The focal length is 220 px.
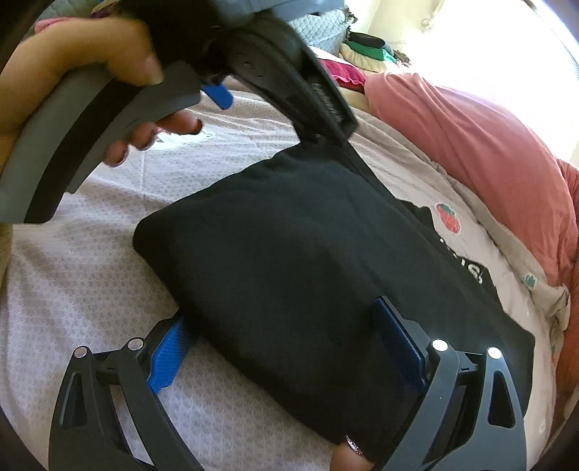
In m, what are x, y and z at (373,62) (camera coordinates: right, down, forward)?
(0.654, -1.339, 1.215)

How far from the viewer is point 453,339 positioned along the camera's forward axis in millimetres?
123

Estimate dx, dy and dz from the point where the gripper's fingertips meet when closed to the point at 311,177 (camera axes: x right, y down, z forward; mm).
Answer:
(18, -86, 46)

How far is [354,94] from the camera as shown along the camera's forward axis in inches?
25.88

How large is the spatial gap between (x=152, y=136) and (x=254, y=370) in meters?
0.120

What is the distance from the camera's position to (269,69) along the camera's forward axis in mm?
77

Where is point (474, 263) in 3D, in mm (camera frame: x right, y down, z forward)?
(231, 31, 201)

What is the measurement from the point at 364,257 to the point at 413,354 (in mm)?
76

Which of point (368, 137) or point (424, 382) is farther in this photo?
point (368, 137)

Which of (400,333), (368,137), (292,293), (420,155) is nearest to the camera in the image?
(400,333)

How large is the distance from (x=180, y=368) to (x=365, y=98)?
877 millimetres

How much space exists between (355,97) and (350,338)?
755mm

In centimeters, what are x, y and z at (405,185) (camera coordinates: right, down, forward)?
(17.8, -7.9, 29.6)

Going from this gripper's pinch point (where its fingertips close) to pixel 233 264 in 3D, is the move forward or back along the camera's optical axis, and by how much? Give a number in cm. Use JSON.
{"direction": "back", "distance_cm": 2.4}

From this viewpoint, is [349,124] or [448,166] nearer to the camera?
[349,124]

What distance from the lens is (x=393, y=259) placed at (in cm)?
14.7

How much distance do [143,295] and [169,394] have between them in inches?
2.10

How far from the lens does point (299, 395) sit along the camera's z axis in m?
0.081

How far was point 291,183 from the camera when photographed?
162mm

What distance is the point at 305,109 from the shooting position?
0.102m

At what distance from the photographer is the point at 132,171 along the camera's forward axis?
154 millimetres

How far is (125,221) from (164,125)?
6.5cm

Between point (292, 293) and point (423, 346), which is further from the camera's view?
point (292, 293)

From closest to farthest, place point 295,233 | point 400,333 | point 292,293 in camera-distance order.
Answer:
point 400,333
point 292,293
point 295,233

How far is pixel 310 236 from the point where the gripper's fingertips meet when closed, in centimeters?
4.0

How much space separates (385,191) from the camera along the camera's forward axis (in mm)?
210

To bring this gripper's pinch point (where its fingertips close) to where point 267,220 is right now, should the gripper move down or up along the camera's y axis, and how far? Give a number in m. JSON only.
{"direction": "up", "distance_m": 0.047}
